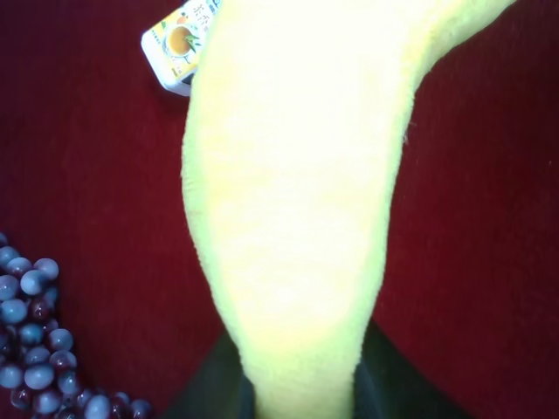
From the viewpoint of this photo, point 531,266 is 0.323 meters away.
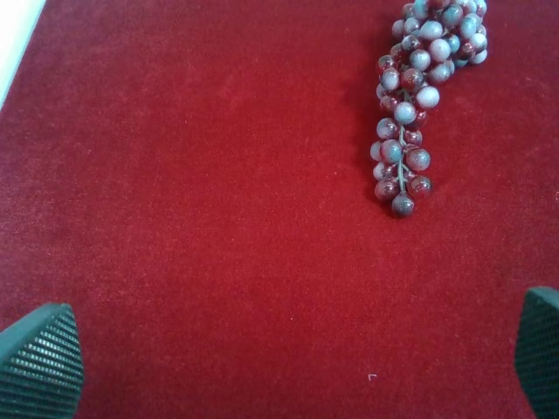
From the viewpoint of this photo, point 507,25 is 0.545 meters away.
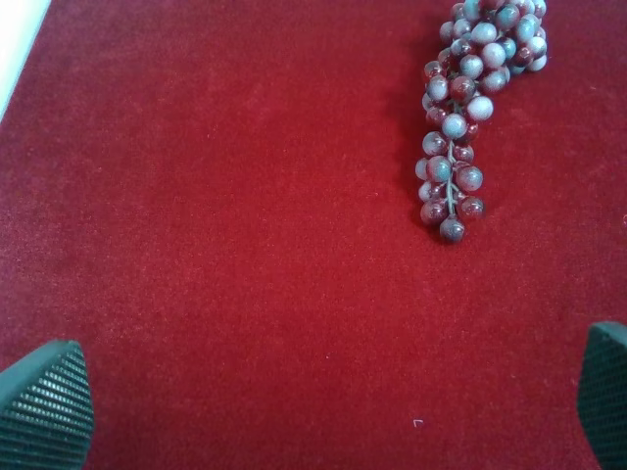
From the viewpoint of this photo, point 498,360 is 0.372 meters away.
